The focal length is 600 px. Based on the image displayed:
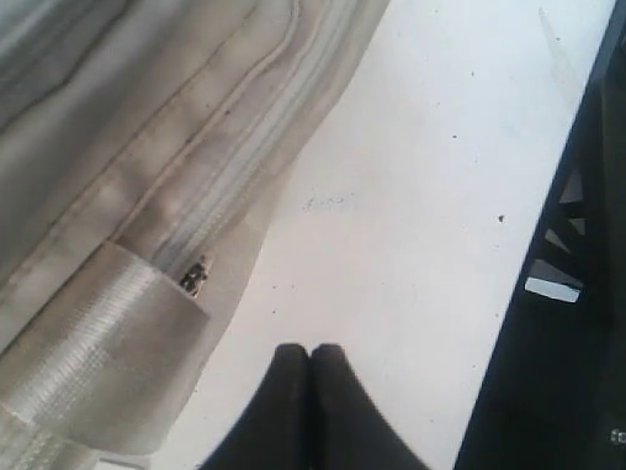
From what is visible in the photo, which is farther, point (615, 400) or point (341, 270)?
point (615, 400)

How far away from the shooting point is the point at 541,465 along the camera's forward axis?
1.201ft

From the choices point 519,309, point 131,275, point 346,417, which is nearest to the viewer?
point 346,417

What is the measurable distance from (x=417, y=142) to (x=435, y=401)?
14.5cm

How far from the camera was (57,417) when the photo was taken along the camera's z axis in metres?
0.134

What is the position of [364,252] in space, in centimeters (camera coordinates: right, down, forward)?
(2.8, 0.9, 33.0)

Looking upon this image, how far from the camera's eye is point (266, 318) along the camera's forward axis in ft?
1.001

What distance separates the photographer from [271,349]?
30.3cm

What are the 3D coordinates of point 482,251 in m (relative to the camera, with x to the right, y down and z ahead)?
(0.099, 0.009, 0.358)

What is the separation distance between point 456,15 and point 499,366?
0.215 m

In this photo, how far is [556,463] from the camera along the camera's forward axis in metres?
0.369

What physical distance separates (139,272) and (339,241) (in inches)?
7.67

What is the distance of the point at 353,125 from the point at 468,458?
7.56 inches

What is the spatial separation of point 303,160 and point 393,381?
0.416ft

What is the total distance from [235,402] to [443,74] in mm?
225

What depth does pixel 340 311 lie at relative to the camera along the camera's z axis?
320 millimetres

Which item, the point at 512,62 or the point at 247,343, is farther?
the point at 512,62

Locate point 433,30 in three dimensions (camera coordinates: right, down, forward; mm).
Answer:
(73, -125, 373)

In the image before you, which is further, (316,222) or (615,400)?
(615,400)

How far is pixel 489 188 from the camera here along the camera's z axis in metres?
0.367

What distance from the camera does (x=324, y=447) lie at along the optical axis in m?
0.083

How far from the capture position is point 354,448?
0.080m

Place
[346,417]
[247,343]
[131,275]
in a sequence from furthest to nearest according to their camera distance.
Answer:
[247,343] → [131,275] → [346,417]
